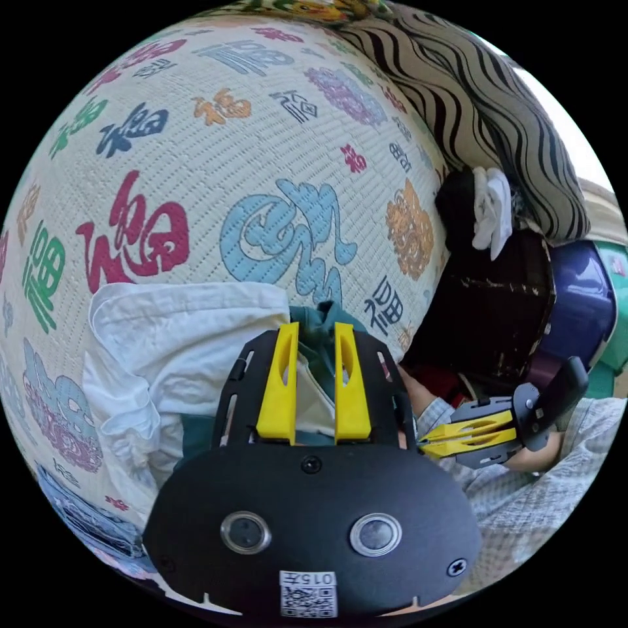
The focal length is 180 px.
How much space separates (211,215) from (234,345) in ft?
0.355

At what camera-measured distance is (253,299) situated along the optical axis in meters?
0.147

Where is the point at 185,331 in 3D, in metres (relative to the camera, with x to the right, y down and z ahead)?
(-0.103, 0.009, 0.124)

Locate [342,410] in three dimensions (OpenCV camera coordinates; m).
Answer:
(0.010, 0.036, 0.068)

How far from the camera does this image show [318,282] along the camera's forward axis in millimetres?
185

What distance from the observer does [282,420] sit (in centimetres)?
6.4

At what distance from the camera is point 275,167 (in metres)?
0.134

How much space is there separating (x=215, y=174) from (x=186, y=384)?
177mm

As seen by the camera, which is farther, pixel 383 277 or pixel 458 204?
pixel 458 204

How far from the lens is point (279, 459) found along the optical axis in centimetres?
4.6

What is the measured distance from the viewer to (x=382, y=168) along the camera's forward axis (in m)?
0.215

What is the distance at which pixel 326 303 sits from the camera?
190mm

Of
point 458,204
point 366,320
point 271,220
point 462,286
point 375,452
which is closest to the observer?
point 375,452

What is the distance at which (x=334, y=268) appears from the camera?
0.195 meters

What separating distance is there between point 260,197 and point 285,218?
1.19 inches

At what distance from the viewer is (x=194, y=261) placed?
4.66 inches

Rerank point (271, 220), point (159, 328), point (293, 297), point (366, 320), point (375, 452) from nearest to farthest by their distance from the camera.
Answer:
1. point (375, 452)
2. point (159, 328)
3. point (271, 220)
4. point (293, 297)
5. point (366, 320)

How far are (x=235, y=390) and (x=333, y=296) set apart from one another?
14.9cm

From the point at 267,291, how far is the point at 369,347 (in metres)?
0.096

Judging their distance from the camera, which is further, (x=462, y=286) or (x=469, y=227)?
(x=462, y=286)

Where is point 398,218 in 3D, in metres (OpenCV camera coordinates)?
(0.128, -0.158, 0.246)

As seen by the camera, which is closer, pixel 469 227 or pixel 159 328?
pixel 159 328

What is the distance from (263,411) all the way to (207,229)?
0.134m
